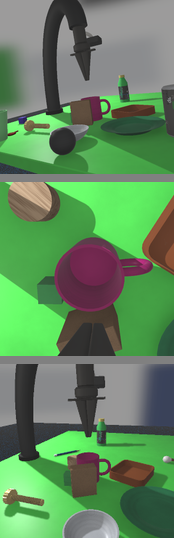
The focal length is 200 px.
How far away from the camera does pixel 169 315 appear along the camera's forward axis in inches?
11.52

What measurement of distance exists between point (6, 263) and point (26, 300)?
5.9 cm

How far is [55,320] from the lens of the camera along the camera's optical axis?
12.18 inches

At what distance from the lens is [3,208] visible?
0.908 ft

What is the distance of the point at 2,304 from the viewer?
31.0 centimetres

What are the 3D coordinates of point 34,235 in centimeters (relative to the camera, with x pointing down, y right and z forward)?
(-4.5, -7.0, 28.2)

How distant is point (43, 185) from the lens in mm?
224

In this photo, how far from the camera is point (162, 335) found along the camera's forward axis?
0.929 feet

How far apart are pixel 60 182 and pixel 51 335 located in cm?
21.9

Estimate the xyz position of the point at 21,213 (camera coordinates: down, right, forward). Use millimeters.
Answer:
(-61, -72, 233)

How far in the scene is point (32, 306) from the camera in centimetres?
30.7

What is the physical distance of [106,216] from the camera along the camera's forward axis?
0.876 feet

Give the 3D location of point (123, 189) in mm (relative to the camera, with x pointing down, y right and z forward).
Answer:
(-102, 47, 258)

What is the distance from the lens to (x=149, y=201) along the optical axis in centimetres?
25.8
